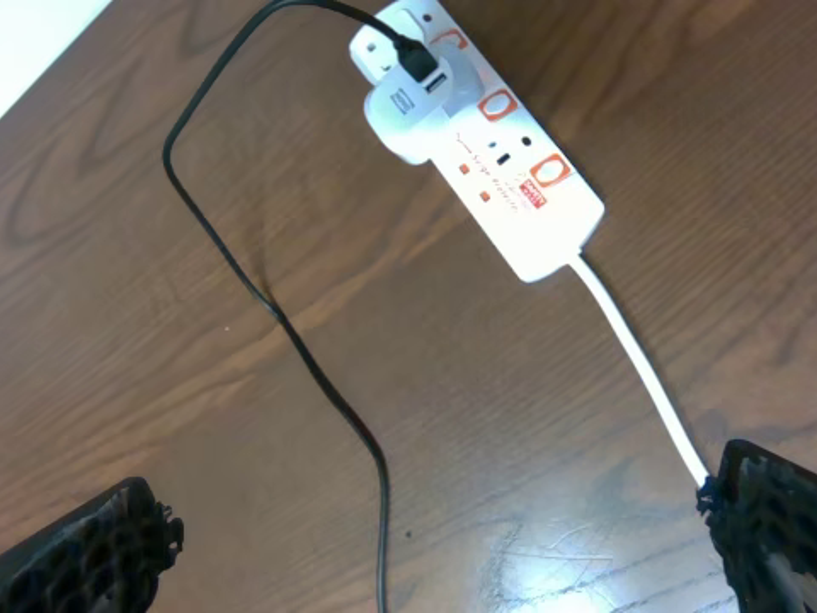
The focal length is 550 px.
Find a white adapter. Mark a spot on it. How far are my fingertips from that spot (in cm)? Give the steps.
Where the fingertips would meet: at (415, 506), depth ≈ 9.5 cm
White adapter: at (453, 120), depth ≈ 32.6 cm
Ahead = object depth − fingertip depth = 32.6 − 9.5 = 23.1 cm
Right of the fingertips ≈ 2.2 cm
Down from the fingertips ≈ -14.3 cm
Total distance = √(ahead² + right² + down²) = √(23.1² + 2.2² + (-14.3)²) = 27.3 cm
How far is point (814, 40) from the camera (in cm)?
31.0
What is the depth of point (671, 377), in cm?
32.4
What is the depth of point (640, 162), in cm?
33.7
